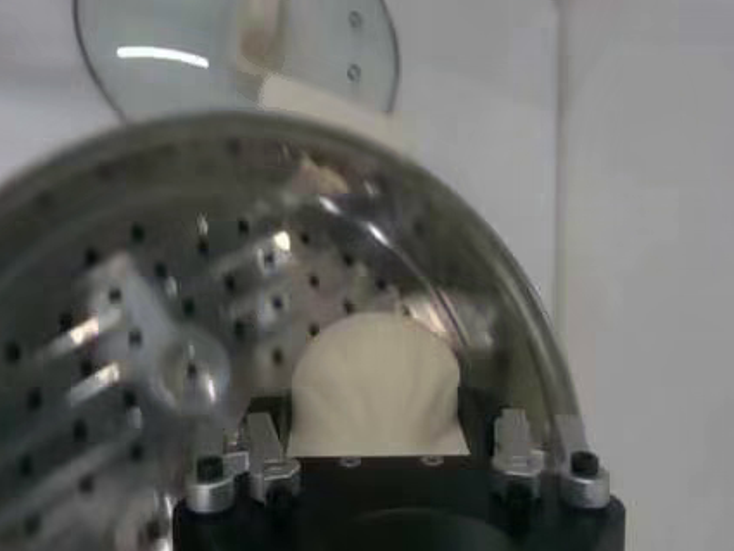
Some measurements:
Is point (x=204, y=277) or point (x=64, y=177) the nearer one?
point (x=64, y=177)
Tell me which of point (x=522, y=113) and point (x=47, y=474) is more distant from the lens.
point (x=522, y=113)
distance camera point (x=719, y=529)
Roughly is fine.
approximately 39 cm
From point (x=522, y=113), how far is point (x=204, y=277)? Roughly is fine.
approximately 43 cm
